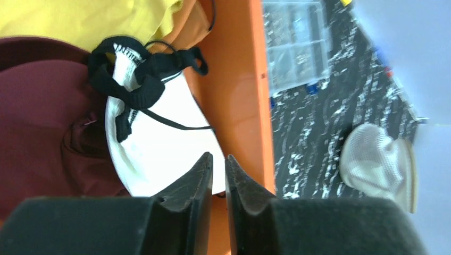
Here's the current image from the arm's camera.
Question: does the orange bin near (231, 92) fall within 7 centimetres of gripper tips
Return a boolean.
Answer: false

Question: Measure the gap from the fingertips to the black strap near (160, 66).
Answer: I estimate 10.0 centimetres.

